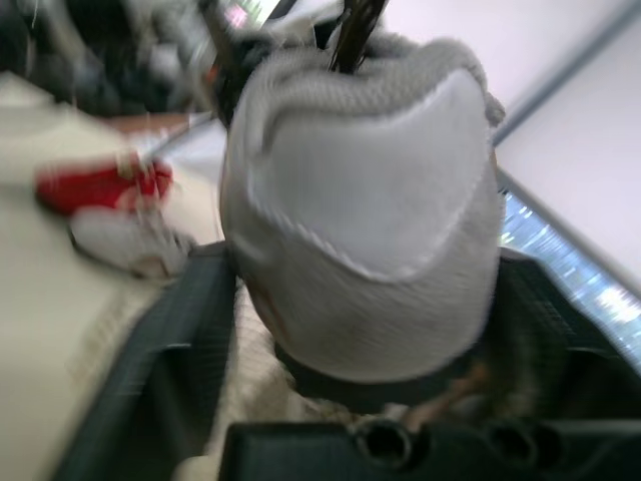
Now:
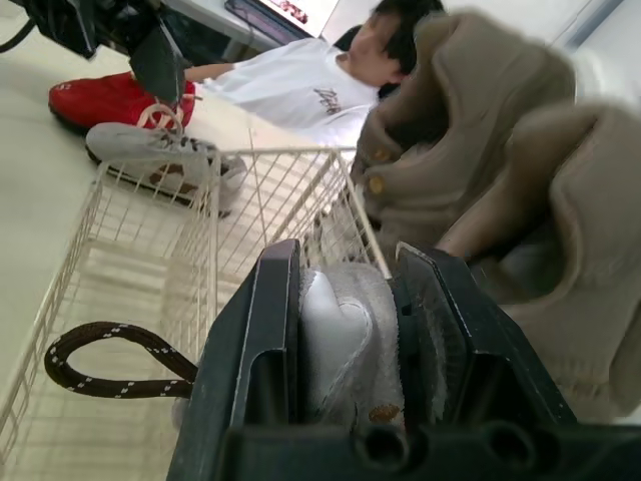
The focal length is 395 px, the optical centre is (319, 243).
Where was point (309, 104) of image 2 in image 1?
hidden
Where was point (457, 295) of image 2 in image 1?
on the gripper
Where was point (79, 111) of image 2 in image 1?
[64, 197]
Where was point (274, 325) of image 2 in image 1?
on the gripper
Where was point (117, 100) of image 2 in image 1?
[102, 187]
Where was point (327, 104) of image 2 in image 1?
hidden
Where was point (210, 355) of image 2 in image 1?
on the gripper
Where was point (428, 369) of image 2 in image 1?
on the gripper
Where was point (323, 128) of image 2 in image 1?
hidden
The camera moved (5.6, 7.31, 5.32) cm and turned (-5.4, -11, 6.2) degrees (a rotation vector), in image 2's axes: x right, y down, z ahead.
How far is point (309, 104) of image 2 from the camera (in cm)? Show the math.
Same point in image 1: hidden, so can't triangulate
Depth ≈ 89.0 cm
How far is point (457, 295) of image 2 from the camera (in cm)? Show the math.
Same point in image 1: it moves with the camera, so can't triangulate
Depth ≈ 7.1 cm
